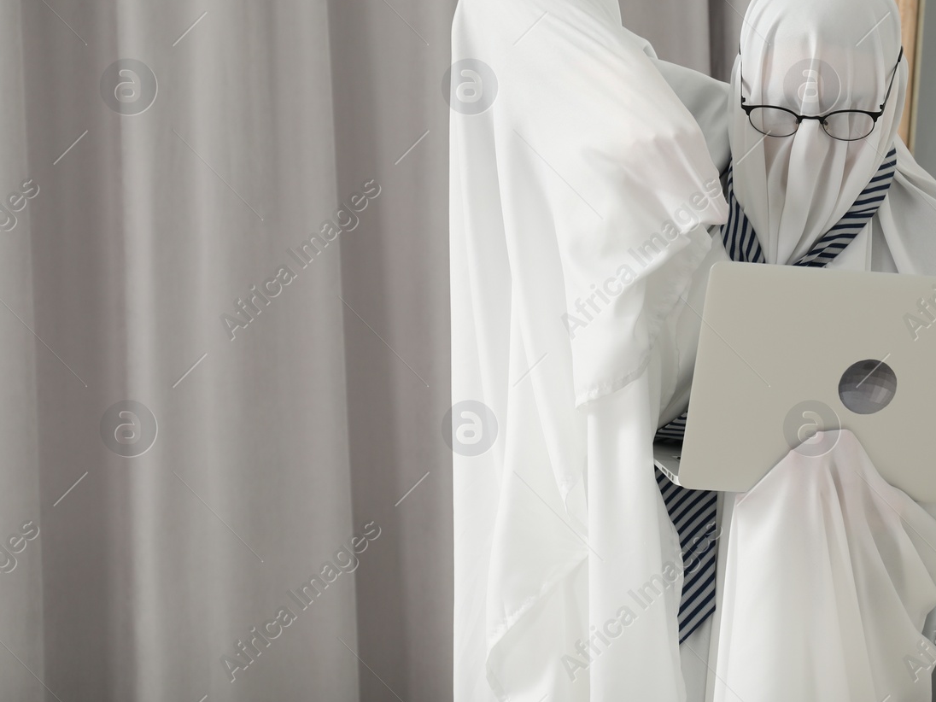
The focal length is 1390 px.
### How far does the camera sit from the navy and white striped tie (meters)?
Close to 1.3 m.

### I want to know how far the surface at 516,549 is from the black eyeglass frame located at 826,116. Use meters.
roughly 0.5 m

### Estimate how far from the lens the black eyeglass frame located at 826,116 is. Use meters.
Close to 1.3 m.

